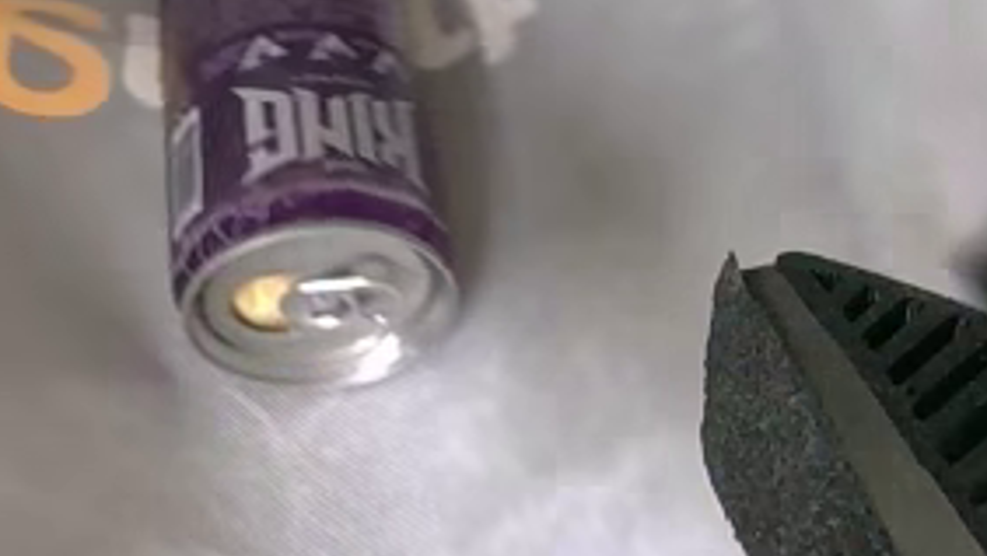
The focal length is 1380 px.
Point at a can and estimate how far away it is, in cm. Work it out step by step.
Location: (313, 274)
Endpoints: (164, 102), (412, 77)
Size in pixels = sqrt((412 - 164)**2 + (102 - 77)**2) = 249 px
Physical size ~ 5.3 cm
Depth = focal length * physical size / size in pixels = 1380 * 5.3 / 249 = 29.4 cm
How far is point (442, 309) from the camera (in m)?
0.283
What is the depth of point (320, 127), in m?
0.274
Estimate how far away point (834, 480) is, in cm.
8.8
